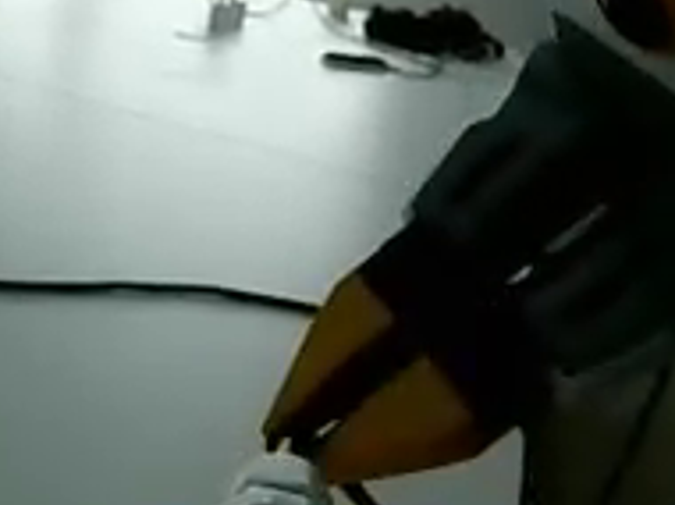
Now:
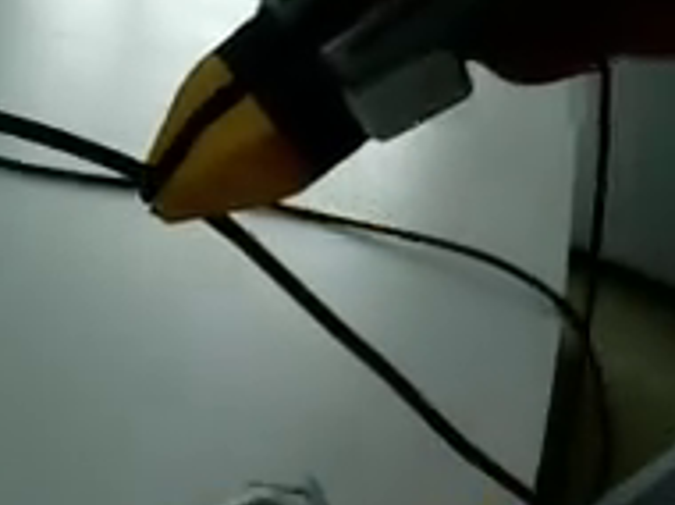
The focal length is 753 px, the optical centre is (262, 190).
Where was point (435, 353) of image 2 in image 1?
hidden
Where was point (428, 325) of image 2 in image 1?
hidden
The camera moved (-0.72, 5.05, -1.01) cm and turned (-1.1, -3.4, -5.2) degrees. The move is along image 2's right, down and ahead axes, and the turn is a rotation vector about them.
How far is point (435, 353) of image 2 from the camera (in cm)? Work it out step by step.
Match in image 1: hidden, so can't triangulate
Estimated depth ≈ 42.8 cm
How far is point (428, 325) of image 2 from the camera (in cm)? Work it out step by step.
Match in image 1: hidden, so can't triangulate
Estimated depth ≈ 45.3 cm
